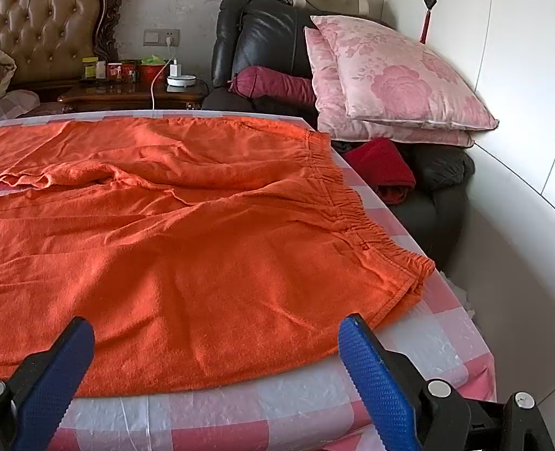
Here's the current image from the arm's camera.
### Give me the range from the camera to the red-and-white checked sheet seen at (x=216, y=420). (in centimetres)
17.0

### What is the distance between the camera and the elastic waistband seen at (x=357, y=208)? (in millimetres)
367

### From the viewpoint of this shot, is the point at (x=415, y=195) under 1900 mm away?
yes

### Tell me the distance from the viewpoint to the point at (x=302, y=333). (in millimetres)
224

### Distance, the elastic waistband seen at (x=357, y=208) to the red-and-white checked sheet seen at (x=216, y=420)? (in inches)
10.5

